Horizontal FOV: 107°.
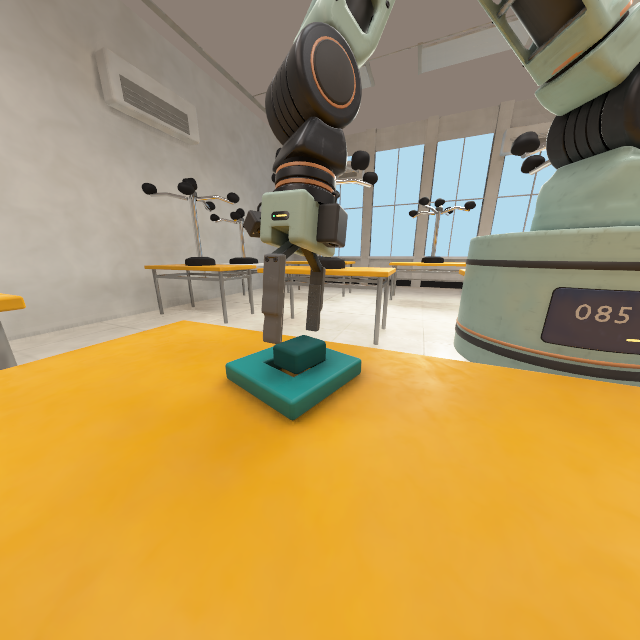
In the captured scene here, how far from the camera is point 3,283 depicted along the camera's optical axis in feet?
7.959

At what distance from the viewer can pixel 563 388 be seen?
0.265 metres

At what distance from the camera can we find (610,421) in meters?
0.213

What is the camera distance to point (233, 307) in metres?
4.087

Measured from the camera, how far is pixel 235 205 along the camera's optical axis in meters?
5.261

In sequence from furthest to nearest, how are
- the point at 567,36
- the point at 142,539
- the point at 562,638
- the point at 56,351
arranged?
1. the point at 56,351
2. the point at 567,36
3. the point at 142,539
4. the point at 562,638

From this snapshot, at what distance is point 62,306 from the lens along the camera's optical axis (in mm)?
2849

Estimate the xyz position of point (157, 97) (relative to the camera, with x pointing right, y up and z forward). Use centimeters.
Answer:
(-234.0, 320.4, 335.5)

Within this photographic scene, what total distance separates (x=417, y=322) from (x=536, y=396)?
3.125 meters

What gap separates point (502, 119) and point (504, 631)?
7873 mm

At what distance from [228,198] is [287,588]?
3932 millimetres

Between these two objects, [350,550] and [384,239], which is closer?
[350,550]

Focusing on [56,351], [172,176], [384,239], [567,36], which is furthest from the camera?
[384,239]

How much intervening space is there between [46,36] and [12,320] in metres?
3.091

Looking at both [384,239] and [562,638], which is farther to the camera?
[384,239]

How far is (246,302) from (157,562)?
4625mm

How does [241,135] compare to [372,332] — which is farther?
[241,135]

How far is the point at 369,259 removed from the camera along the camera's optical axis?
278.78 inches

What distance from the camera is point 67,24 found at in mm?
2650

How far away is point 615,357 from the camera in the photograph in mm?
344

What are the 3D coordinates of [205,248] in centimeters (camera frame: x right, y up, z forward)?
(-228.4, 142.7, 464.8)

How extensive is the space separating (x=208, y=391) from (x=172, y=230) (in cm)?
473.4

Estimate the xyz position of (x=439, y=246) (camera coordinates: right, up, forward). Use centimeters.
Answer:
(319.8, 196.7, 623.5)
